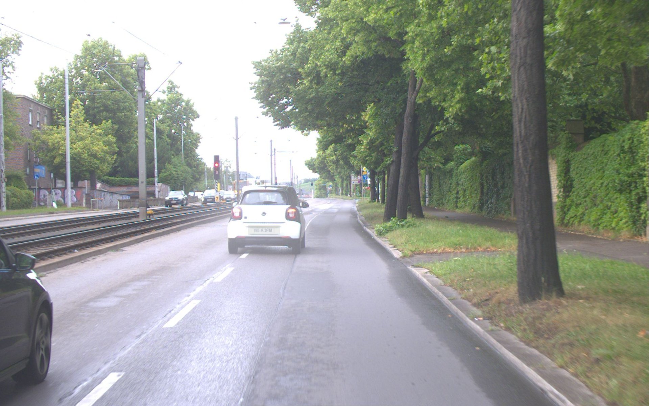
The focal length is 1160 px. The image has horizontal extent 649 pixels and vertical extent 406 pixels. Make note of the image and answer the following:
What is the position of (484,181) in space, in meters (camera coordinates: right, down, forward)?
(7.58, -0.83, 54.21)

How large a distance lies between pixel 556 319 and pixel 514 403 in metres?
3.03

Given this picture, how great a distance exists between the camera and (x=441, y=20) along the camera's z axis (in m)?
31.8

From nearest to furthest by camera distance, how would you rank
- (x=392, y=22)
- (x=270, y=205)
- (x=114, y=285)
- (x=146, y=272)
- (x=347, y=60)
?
(x=114, y=285)
(x=146, y=272)
(x=270, y=205)
(x=392, y=22)
(x=347, y=60)

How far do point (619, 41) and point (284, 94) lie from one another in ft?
100

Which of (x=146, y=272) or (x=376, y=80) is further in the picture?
(x=376, y=80)

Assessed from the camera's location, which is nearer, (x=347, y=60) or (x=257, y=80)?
(x=347, y=60)

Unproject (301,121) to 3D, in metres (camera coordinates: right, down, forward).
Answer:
(-0.84, -3.12, 47.12)

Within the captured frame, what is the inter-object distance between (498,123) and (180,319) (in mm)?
29934

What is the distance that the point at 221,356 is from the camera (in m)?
10.3

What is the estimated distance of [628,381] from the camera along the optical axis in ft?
25.6

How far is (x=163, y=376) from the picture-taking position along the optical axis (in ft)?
30.2

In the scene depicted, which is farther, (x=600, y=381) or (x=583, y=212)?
(x=583, y=212)

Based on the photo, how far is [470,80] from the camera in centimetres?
3021

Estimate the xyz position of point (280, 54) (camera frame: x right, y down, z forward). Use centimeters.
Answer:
(-163, -552, 4467)

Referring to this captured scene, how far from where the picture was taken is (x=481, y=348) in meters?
10.8

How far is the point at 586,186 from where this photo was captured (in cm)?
3282

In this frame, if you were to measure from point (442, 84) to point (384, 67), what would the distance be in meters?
5.94

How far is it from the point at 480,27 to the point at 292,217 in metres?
9.55

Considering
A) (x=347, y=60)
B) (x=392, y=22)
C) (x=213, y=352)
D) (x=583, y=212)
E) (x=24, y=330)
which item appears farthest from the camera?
(x=347, y=60)

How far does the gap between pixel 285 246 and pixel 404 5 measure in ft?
32.6

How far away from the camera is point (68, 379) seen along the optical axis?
911cm

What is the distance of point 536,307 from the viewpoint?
12.0m
